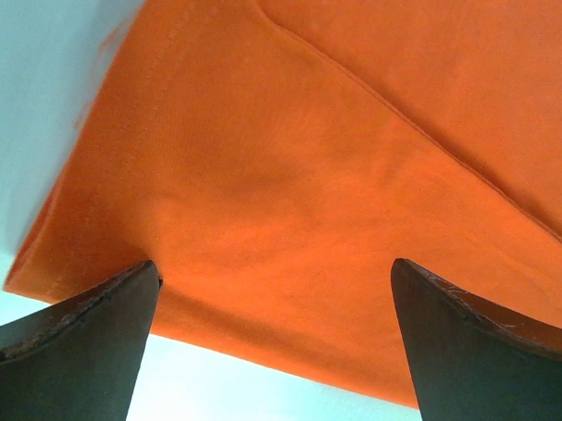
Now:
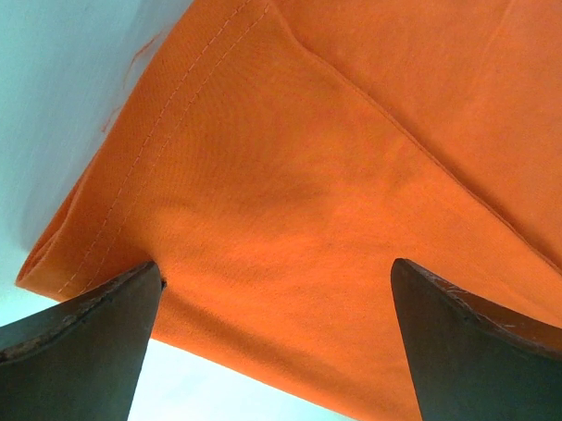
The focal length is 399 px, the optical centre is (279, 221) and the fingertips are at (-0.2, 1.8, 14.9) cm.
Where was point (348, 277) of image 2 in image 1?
[341, 254]
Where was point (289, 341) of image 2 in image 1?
[287, 324]
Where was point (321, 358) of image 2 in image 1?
[320, 337]
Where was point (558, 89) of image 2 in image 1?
[541, 46]
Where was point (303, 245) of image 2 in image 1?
[292, 226]
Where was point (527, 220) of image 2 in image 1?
[516, 184]
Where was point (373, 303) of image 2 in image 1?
[368, 279]
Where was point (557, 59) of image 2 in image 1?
[539, 14]
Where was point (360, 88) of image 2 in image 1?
[338, 62]
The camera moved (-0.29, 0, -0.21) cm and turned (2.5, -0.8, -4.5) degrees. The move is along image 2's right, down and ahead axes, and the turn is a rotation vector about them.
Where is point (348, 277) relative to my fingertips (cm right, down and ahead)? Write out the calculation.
Match in image 1: (341, 254)
Lens distortion: small
Without the rotation = (341, 254) rotated by (-2.5, 0.8, 4.5) degrees = (344, 277)
Shift in x = 344 - 348 = -4 px, too small to triangulate
Estimated depth ≈ 18.2 cm
Right of the camera = (x - centre x) * depth / focal length = (348 - 279) * 18.2 / 399 = 3.1 cm
Down from the camera = (y - centre y) * depth / focal length = (277 - 221) * 18.2 / 399 = 2.6 cm
From the fingertips = (right, down, depth) - fingertips = (3.1, 2.6, 18.2) - (-0.2, 1.8, 14.9) = (3.3, 0.8, 3.3) cm
Between the fingers? no
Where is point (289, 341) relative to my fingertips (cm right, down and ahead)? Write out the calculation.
Match in image 1: (287, 324)
Lens distortion: small
Without the rotation = (287, 324) rotated by (-2.5, 0.8, 4.5) degrees = (284, 343)
Shift in x = 284 - 289 = -5 px, too small to triangulate
Estimated depth ≈ 18.1 cm
Right of the camera = (x - centre x) * depth / focal length = (289 - 279) * 18.1 / 399 = 0.5 cm
Down from the camera = (y - centre y) * depth / focal length = (341 - 221) * 18.1 / 399 = 5.4 cm
From the fingertips = (right, down, depth) - fingertips = (0.5, 5.4, 18.1) - (-0.2, 1.8, 14.9) = (0.7, 3.6, 3.2) cm
Between the fingers? no
